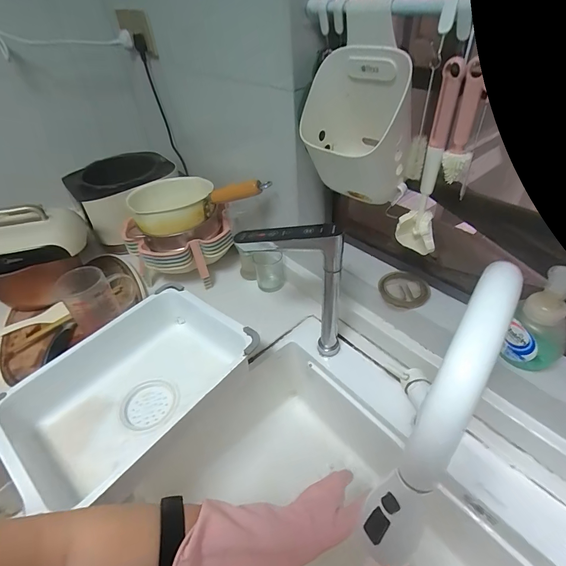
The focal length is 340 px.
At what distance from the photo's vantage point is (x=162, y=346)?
70.7 cm

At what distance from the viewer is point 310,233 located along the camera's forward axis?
49.2cm

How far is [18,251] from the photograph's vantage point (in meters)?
0.657

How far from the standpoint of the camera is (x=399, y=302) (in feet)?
1.867

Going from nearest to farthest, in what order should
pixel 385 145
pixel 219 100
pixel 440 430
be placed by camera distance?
pixel 440 430 → pixel 385 145 → pixel 219 100

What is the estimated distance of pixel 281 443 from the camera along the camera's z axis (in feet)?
2.466

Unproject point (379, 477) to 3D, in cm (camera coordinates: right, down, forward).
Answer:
(19.0, 38.3, 67.4)

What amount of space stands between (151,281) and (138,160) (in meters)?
0.393

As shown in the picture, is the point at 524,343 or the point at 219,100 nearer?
the point at 524,343

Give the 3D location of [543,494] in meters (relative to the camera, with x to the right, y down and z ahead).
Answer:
(0.351, 0.285, 0.461)

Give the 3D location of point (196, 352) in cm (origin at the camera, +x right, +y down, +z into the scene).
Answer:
(-17.3, 13.9, 68.8)

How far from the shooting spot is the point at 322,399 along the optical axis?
765mm

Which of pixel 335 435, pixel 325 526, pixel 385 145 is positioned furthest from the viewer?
pixel 335 435

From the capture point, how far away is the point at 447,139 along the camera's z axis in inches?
16.79

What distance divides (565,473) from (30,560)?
0.620m

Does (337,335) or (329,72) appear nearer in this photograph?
(329,72)

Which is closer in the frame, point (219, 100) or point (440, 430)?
point (440, 430)

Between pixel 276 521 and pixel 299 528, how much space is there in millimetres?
26

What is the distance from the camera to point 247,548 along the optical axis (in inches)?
12.69

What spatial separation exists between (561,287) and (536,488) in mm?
285

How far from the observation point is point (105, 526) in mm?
288

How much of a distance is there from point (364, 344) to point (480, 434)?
9.35 inches

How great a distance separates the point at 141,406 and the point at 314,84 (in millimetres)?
590
